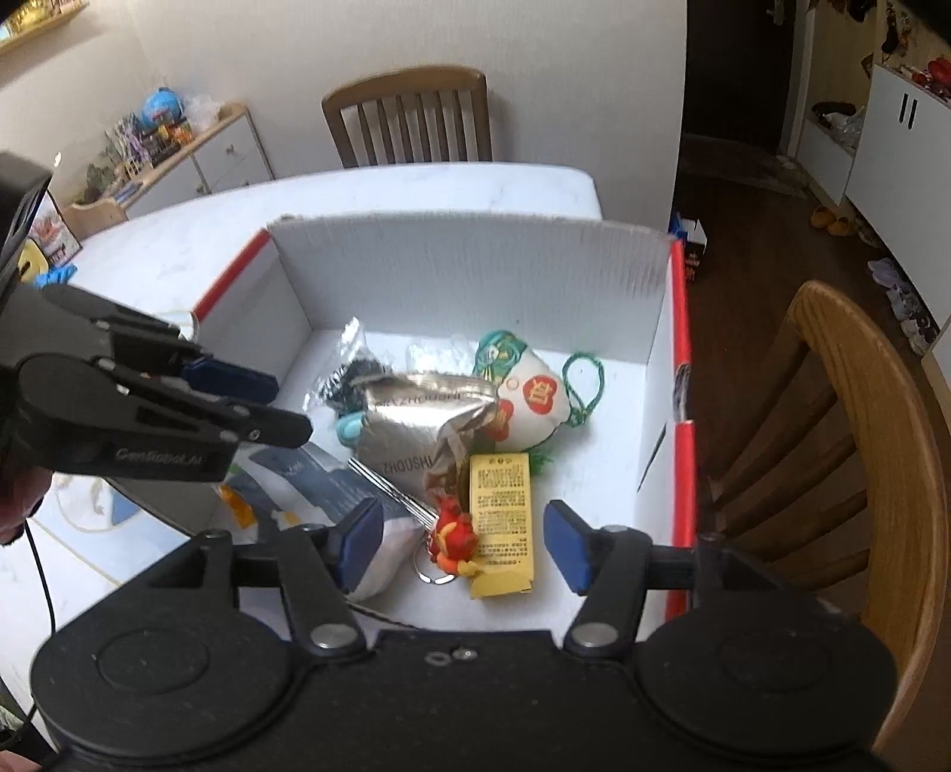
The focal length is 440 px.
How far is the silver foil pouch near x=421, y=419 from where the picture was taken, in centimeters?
Approx. 22.3 centimeters.
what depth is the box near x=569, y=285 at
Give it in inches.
Approx. 10.3 inches.
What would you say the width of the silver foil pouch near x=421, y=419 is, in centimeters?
Approx. 6.0 centimeters.
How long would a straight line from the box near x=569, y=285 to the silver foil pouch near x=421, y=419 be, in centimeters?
Approx. 12.6 centimeters.
